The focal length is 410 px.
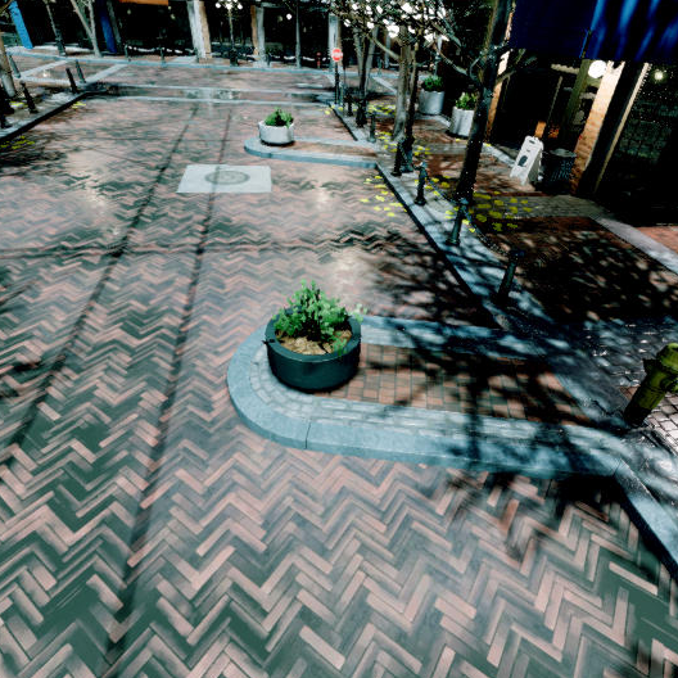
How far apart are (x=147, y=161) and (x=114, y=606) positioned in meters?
11.0

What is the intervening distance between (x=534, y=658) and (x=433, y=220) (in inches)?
290

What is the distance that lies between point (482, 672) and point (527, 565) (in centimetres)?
87

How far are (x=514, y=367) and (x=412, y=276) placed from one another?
2544 mm

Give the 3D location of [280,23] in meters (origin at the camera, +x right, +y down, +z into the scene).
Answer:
(-3.96, -21.95, 29.30)

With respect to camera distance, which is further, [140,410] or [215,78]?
[215,78]

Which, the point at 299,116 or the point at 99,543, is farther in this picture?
the point at 299,116

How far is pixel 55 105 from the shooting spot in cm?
1506

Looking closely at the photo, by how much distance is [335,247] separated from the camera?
7.59 metres

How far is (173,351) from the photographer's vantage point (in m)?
5.19

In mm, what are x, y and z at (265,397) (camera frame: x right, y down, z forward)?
(-770, 624, 4414)

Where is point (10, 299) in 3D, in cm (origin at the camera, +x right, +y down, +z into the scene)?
(-450, -53, 597)

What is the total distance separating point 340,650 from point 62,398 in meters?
3.74

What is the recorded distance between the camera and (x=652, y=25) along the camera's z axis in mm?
4769

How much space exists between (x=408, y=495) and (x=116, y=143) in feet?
43.2

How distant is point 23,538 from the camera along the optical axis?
11.1 ft

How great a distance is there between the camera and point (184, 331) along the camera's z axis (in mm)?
5497

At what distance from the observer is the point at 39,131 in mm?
12906

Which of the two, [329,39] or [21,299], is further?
[329,39]

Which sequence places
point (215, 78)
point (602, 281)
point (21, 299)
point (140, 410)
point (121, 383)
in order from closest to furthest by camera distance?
1. point (140, 410)
2. point (121, 383)
3. point (21, 299)
4. point (602, 281)
5. point (215, 78)

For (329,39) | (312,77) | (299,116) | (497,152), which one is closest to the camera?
(497,152)

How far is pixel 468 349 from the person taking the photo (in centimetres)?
512

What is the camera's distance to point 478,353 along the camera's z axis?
16.6 feet
